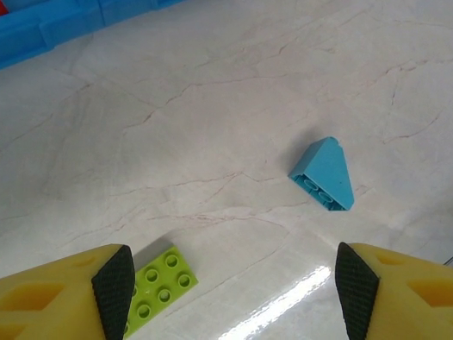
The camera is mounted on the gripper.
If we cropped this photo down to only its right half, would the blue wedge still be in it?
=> yes
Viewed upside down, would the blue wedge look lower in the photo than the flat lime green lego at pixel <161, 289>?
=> yes
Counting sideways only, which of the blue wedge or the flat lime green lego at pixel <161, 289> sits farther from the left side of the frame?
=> the blue wedge
